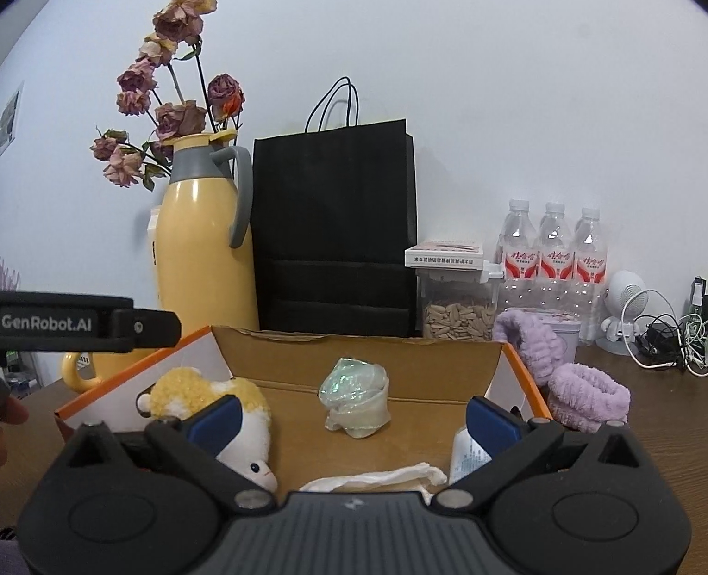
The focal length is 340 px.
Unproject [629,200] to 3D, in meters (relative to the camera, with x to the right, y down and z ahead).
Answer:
(0.475, -0.164, 0.440)

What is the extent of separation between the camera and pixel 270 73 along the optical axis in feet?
1.88

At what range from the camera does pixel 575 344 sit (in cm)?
39.9

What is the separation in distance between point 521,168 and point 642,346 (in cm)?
36.6

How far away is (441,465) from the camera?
240 millimetres

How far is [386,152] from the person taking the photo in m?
0.44

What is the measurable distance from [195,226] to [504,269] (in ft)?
1.29

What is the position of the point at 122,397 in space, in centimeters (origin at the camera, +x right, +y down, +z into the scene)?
(-19.5, 8.8, 23.1)

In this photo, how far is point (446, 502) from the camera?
5.3 cm

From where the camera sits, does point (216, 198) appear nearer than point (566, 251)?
Yes

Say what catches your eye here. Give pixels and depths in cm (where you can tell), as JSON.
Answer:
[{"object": "white cloth pouch", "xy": [378, 480]}, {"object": "white tube", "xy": [466, 455], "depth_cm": 16.1}, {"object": "box", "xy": [355, 358]}, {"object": "plush", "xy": [202, 390], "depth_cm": 24.3}]

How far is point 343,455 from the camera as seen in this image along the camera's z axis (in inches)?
10.19

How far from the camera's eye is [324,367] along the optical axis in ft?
1.16

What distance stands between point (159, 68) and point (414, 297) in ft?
2.71

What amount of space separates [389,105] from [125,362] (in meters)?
0.56

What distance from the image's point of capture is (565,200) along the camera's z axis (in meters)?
0.48

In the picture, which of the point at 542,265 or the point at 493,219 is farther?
the point at 493,219

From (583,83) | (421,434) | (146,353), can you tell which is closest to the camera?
(421,434)
